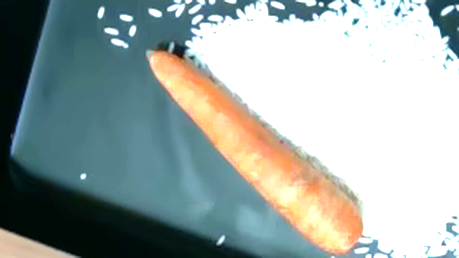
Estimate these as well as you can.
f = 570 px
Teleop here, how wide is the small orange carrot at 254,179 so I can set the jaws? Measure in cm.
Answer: 2.5
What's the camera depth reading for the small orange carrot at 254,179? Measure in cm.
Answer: 27.4
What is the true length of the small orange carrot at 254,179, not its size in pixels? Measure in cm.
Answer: 13.4
